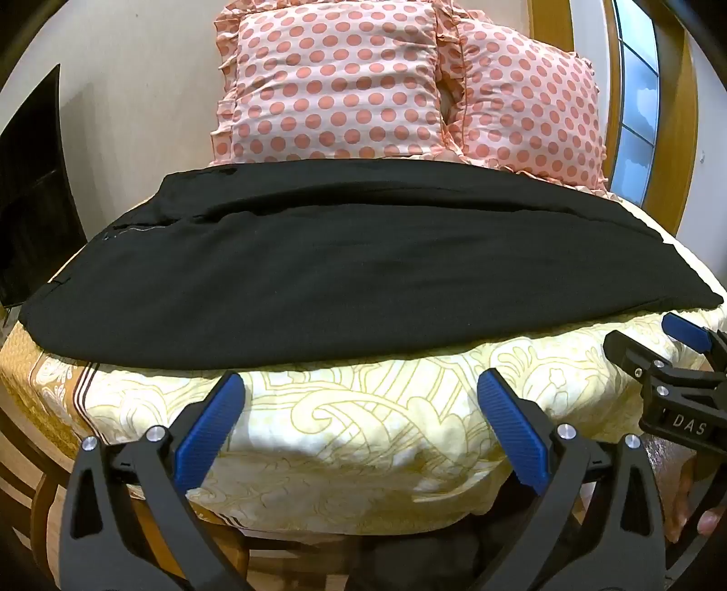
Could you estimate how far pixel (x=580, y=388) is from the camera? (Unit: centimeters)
Maybe 10.8 cm.
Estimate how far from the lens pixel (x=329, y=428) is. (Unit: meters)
Roughly 0.100 m from the viewpoint.
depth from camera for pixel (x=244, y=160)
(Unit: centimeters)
It's 45.9 cm away.
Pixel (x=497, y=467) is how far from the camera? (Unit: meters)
It's 0.108 m away.
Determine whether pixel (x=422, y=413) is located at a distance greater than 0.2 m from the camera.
Nope
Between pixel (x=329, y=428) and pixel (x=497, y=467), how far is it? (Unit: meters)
It's about 0.086 m.
